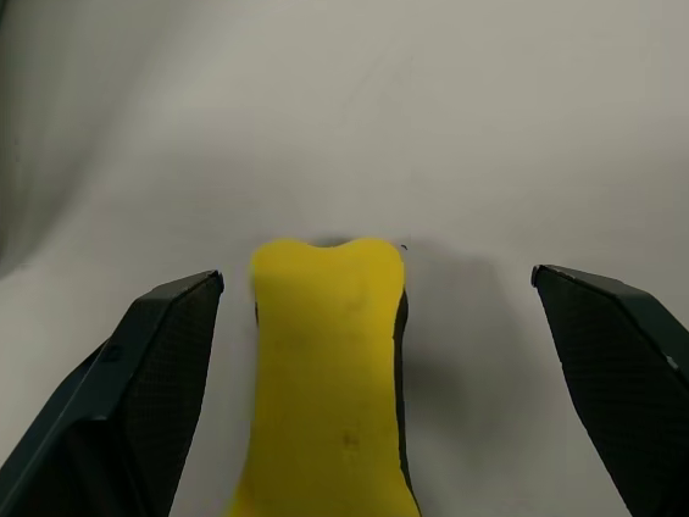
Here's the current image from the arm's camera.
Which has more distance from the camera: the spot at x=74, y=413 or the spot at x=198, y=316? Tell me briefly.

The spot at x=198, y=316.

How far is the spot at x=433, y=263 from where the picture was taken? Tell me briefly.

About 13.4 cm from the camera.

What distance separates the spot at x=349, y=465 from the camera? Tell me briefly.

Maybe 9.6 cm.

